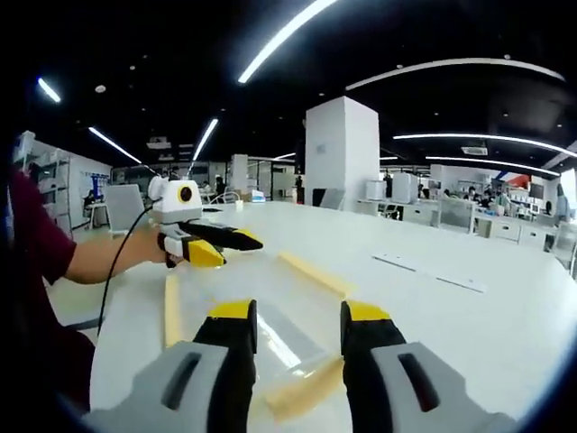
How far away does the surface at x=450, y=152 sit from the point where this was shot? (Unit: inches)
170.8 inches
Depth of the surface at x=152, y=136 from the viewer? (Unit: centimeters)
409.2 centimeters
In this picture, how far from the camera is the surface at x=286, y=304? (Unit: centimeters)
25.4 centimeters
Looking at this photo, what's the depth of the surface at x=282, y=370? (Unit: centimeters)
14.1 centimeters
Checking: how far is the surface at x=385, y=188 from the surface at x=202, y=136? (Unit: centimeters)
479.9 centimeters
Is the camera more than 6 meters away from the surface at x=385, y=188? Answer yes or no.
no
